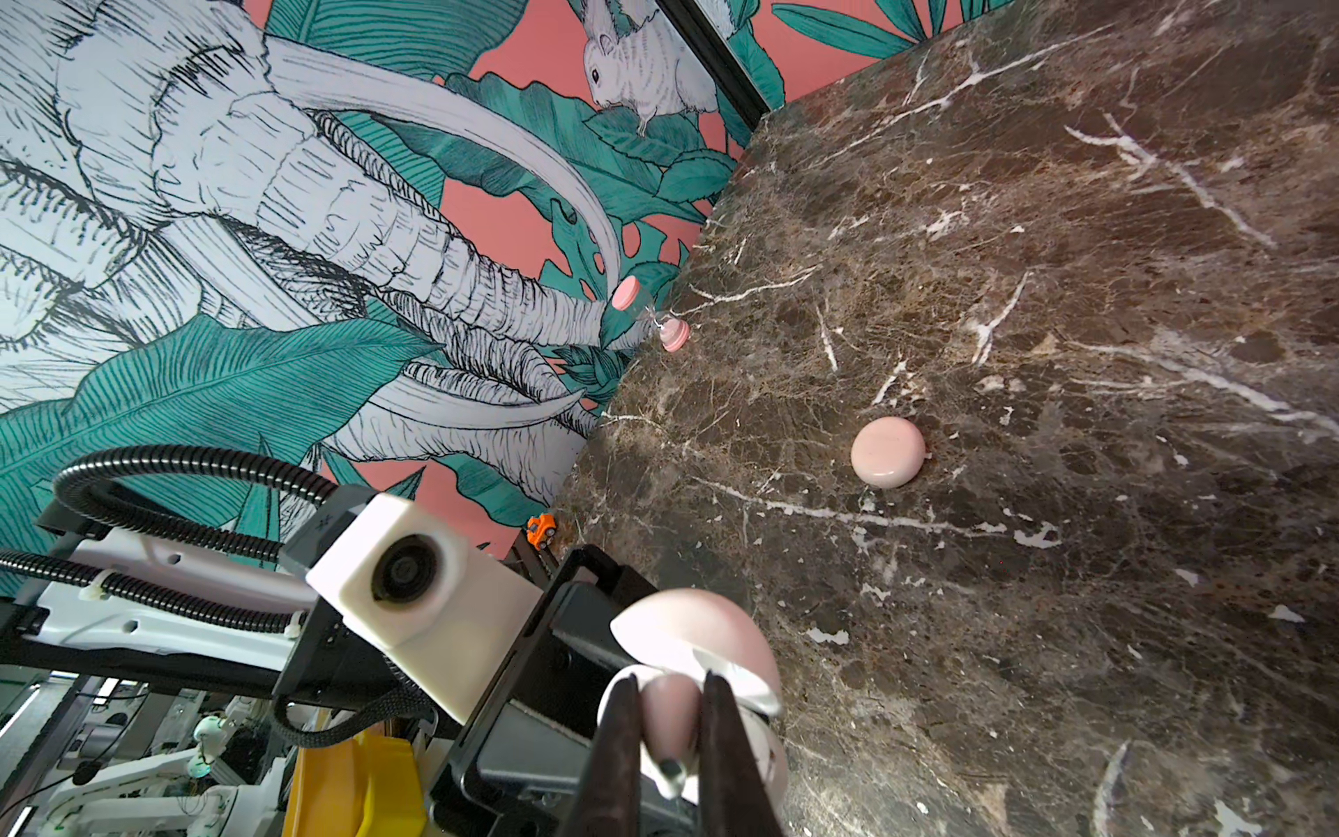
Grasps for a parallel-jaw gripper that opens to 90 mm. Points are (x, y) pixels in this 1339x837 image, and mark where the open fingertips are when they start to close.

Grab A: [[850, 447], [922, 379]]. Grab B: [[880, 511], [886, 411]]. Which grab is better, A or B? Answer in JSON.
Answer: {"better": "B", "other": "slips"}

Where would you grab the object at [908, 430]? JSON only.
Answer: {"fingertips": [[855, 492], [933, 421]]}

